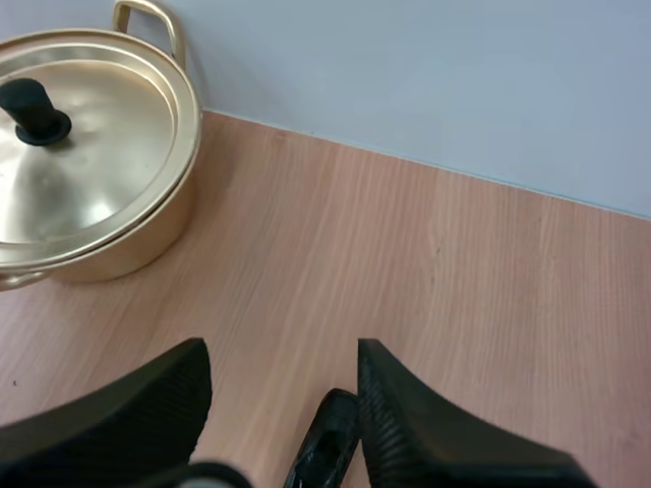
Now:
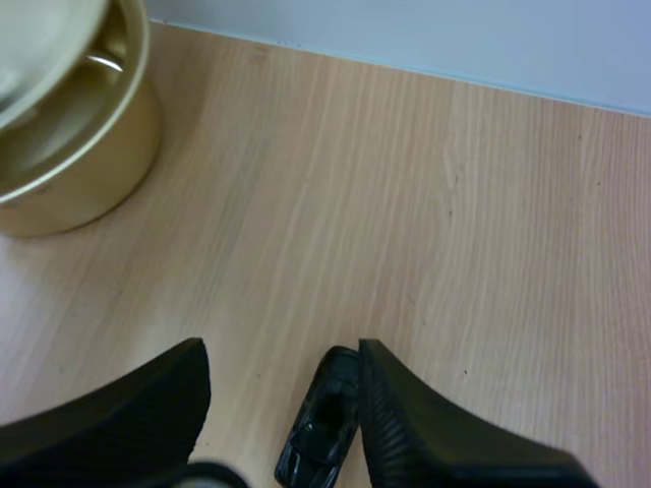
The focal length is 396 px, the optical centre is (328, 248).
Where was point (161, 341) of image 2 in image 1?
hidden
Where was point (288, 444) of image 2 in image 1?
[292, 471]
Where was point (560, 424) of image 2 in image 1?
hidden
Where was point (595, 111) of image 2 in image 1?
[552, 199]
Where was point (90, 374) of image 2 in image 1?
hidden
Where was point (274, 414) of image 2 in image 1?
[279, 445]
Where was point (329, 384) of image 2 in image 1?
[328, 421]
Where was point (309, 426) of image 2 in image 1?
[311, 455]
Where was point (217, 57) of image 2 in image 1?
[243, 139]
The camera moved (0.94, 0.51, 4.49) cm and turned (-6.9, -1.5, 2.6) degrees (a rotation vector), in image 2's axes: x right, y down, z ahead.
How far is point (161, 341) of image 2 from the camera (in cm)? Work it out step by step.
Same point in image 1: hidden, so can't triangulate
Estimated depth: about 20.5 cm
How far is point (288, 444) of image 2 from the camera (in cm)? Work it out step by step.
Same point in image 1: (292, 471)
Lens distortion: small
Corrected for the turn = (292, 471) rotated by (6.9, 1.5, -2.6) degrees = (313, 413)
Parallax in y = 413 - 444 = -31 px
Pixels from centre = 413 - 248 = 165 px
Depth = (focal length * move down - pixels from centre * move ahead) / parallax = (396 * 0.51 - 165 * 4.49) / (-31) = (201.96 - 740.85) / (-31) = -538.89 / (-31) = 17.4 cm
